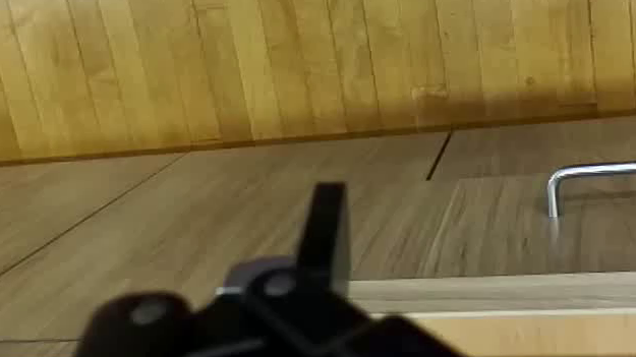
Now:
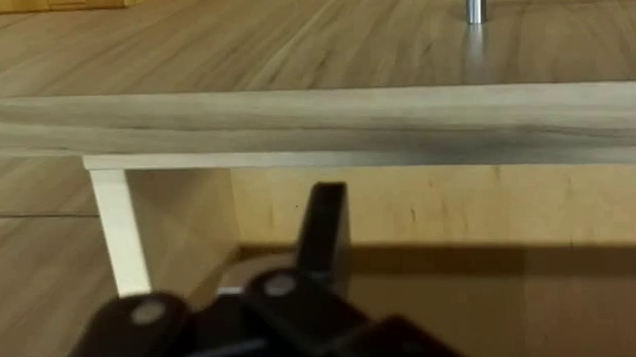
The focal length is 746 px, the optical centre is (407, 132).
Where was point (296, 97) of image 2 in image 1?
[448, 282]
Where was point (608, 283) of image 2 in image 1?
out of view
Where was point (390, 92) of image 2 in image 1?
[503, 278]
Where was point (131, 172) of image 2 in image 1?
hidden
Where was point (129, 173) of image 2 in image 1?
hidden
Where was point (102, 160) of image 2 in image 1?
hidden
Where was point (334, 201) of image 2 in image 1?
on the gripper
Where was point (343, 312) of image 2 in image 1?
on the gripper
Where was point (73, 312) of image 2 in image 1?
out of view
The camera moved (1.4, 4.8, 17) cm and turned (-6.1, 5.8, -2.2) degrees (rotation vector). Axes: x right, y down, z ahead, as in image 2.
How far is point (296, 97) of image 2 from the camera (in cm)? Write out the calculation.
Same point in image 1: (448, 282)
Lens distortion: small
Without the rotation = (448, 282) rotated by (6.1, -5.8, 2.2) degrees = (368, 201)
Shift in y = 201 − 97 = 104 px
Pixels from centre = 201 − 132 = 69 px
Depth = (focal length × move down − pixels from centre × move ahead) ÷ shift = (746 × 4.8 − 69 × 17) ÷ 104 = (3580.8 − 1173) ÷ 104 = 2407.8 ÷ 104 = 23.2 cm
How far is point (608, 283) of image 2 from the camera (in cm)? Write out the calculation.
Same point in image 1: out of view, so can't triangulate
Depth by eye ≈ 34.7 cm
